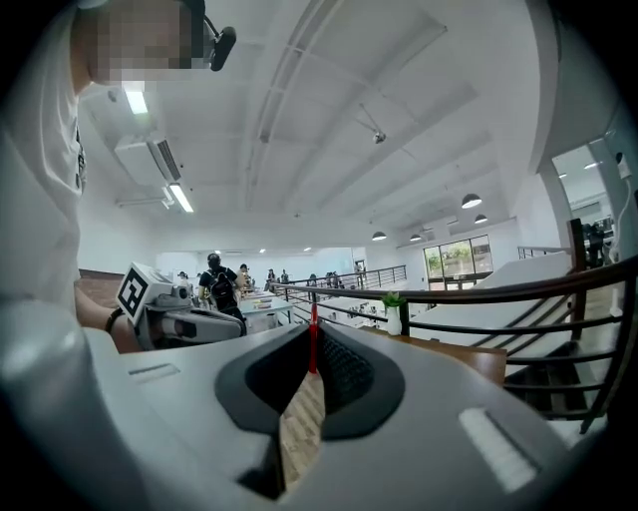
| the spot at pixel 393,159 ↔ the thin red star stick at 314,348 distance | 4.63 m |
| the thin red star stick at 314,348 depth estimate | 0.10 m |
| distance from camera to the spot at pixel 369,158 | 3.44 m |
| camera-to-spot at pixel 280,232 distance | 5.45 m |
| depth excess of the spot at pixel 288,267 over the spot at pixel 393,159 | 2.75 m |
